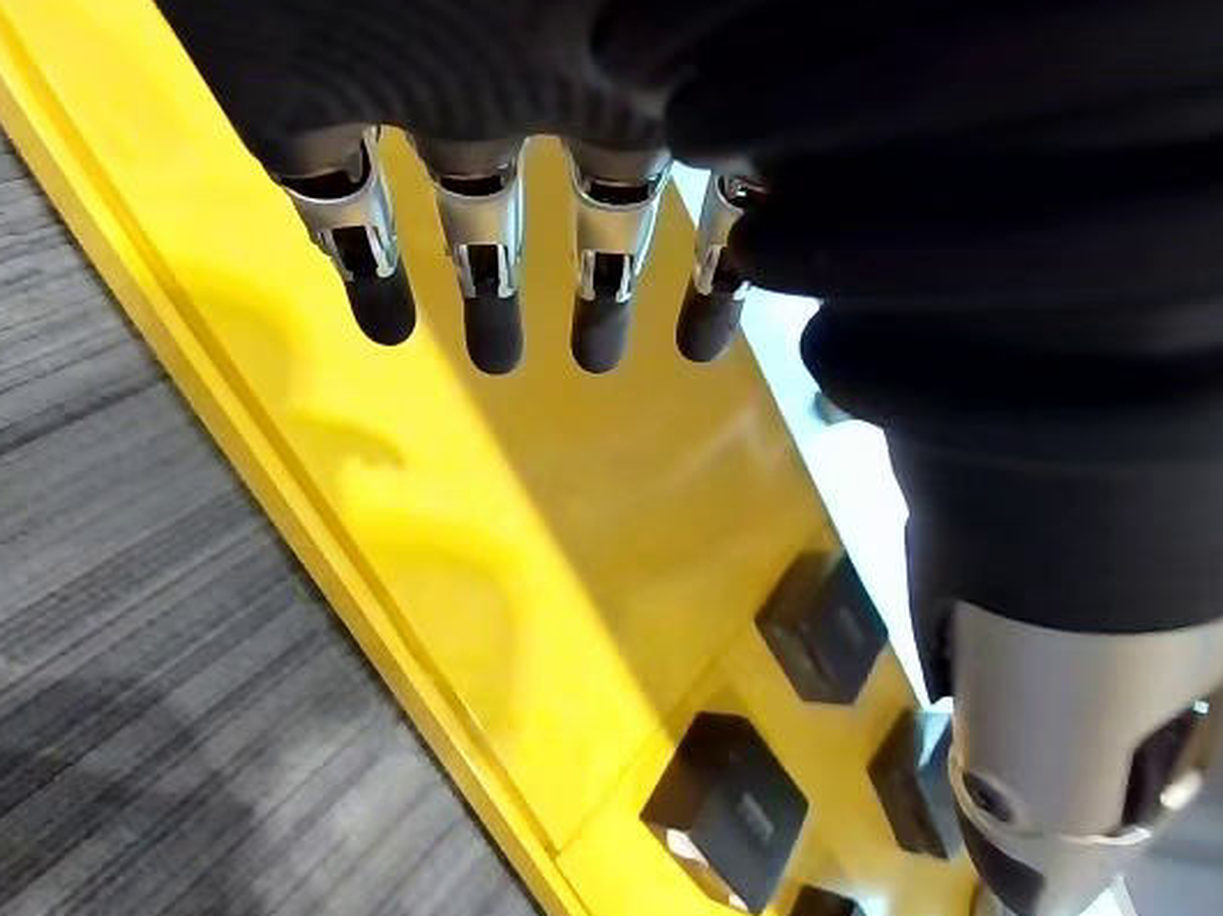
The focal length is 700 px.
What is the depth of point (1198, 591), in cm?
6.5
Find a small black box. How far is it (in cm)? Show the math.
Position in the image: (728, 813)
Opposite edges: (666, 773), (795, 845)
Apparent size = sqrt((795 - 666)**2 + (845 - 773)**2) = 148 px
True size ~ 10.5 cm
Depth = focal length * true size / apparent size = 700 * 10.5 / 148 = 49.7 cm
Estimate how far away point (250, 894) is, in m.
0.50
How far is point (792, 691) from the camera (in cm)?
56.6
